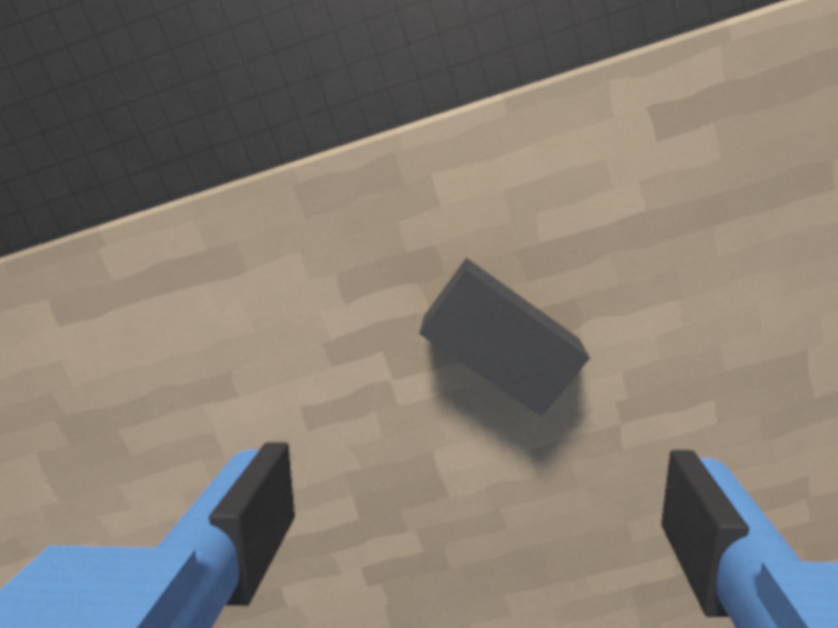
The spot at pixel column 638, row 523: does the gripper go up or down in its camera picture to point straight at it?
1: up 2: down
2

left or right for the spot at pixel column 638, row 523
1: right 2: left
1

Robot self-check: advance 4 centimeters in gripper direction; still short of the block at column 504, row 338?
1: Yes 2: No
1

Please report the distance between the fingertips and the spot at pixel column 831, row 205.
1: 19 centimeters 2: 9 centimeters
1

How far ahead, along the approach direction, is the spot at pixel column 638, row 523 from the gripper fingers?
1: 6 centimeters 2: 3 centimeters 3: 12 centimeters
3

